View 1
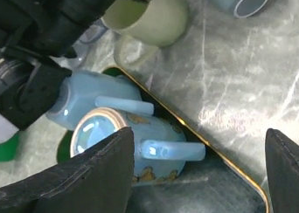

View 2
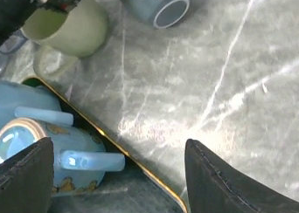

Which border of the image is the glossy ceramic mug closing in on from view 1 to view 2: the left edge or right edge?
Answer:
left edge
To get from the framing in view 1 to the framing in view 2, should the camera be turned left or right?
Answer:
right
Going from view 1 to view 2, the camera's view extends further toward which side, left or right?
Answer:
right
